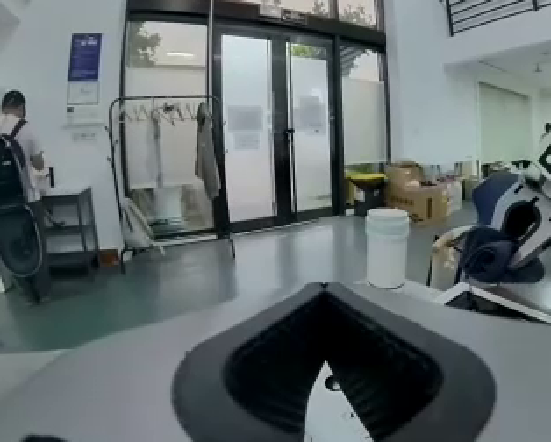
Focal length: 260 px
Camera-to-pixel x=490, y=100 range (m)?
3.9

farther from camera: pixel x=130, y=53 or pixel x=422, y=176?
pixel x=422, y=176

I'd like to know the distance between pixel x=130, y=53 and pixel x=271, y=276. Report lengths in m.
2.5

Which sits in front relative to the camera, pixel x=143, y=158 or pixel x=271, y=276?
pixel x=271, y=276

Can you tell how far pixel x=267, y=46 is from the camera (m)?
2.6

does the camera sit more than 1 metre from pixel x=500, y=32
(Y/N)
Y

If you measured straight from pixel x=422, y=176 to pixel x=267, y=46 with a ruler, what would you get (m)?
2.6

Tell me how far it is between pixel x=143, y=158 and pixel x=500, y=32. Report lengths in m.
4.8

